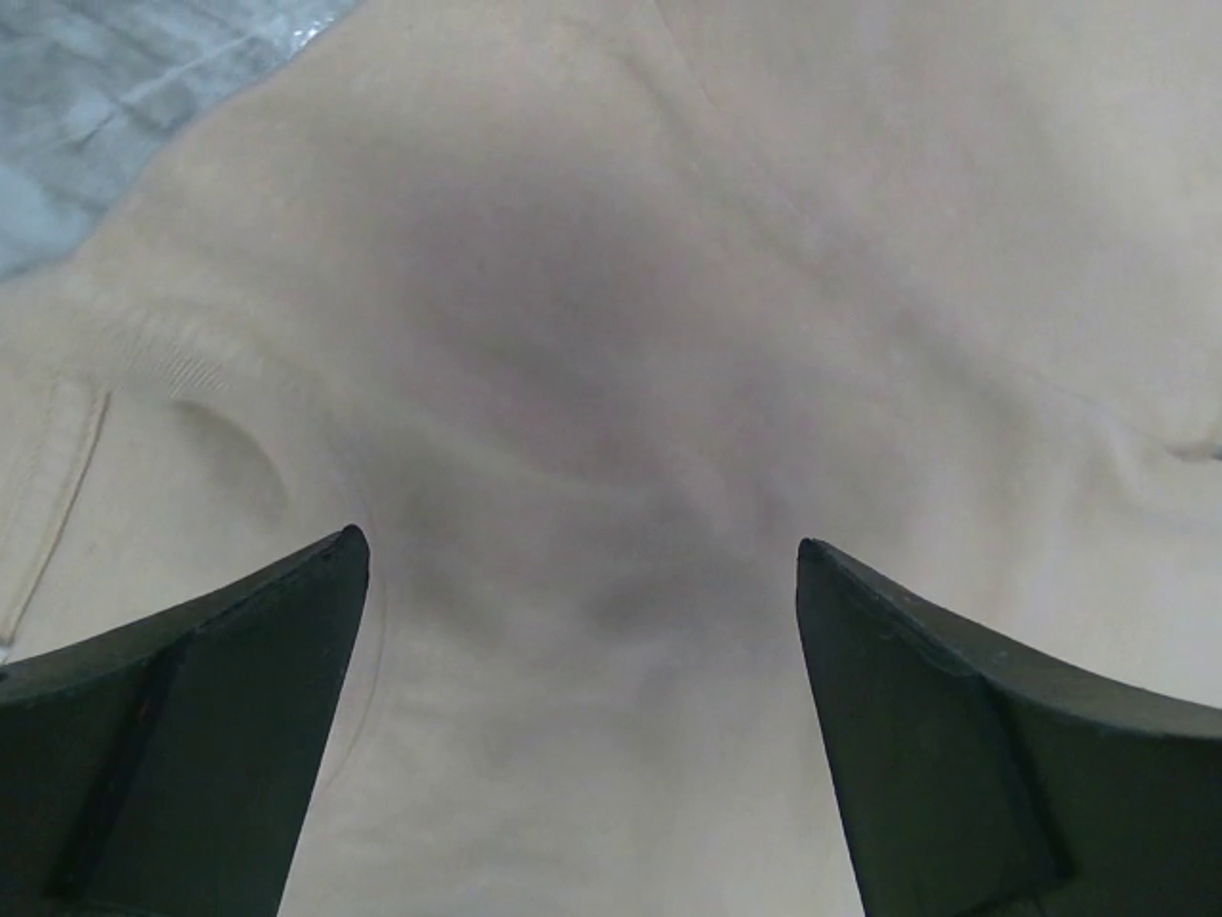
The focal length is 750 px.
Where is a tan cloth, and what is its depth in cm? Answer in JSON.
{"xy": [600, 300], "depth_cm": 17.0}
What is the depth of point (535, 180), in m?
0.16
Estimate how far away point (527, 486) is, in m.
0.18
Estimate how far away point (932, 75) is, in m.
0.17
